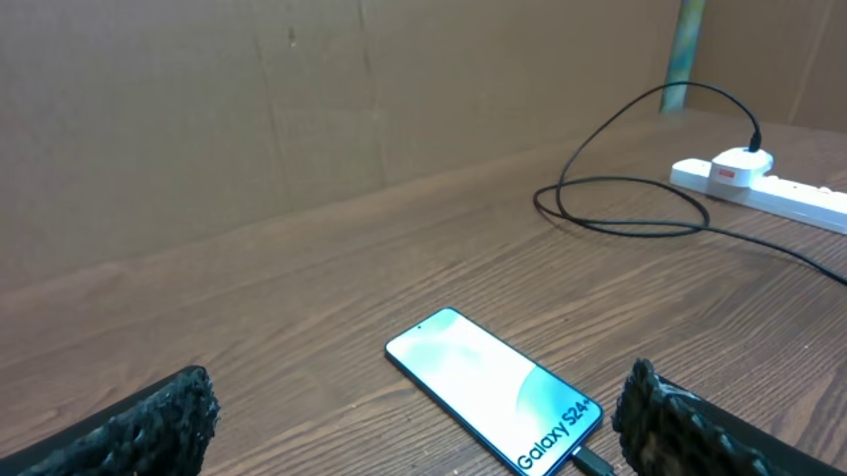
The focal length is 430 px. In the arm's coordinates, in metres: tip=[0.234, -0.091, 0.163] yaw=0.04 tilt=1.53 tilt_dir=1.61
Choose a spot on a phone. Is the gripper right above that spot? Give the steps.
Phone: pixel (531, 417)
Spot straight below the gripper: below the image
Offset right in the image ≈ 0.060 m
Offset up in the image ≈ 0.124 m
Image right, in the arm's axes = (cos(yaw), sin(yaw)) = (cos(0.04), sin(0.04)) = (0.999, 0.040)
Image up, in the arm's axes = (-sin(yaw), cos(yaw)) = (-0.040, 0.999)
Move = offset right * image right + offset up * image up = 0.060 * (0.999, 0.040) + 0.124 * (-0.040, 0.999) = (0.055, 0.126) m
New position = tip + move = (0.234, -0.091) + (0.055, 0.126) = (0.289, 0.035) m
Length of the move = sqrt(0.055^2 + 0.126^2) = 0.137 m
Lined up (within 0.02 m)? 0.137 >= 0.02, so no
